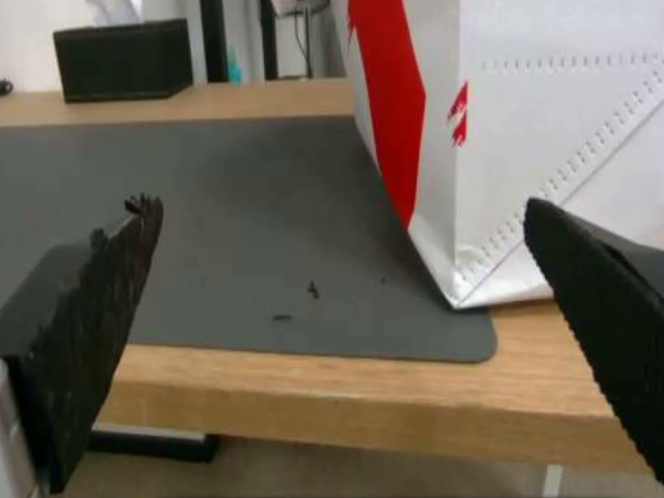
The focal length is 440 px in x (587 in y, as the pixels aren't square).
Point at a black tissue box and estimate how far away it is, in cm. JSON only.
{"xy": [116, 62], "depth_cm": 75.7}
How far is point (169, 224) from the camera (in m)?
0.377
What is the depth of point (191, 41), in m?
1.077
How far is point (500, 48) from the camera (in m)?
0.208
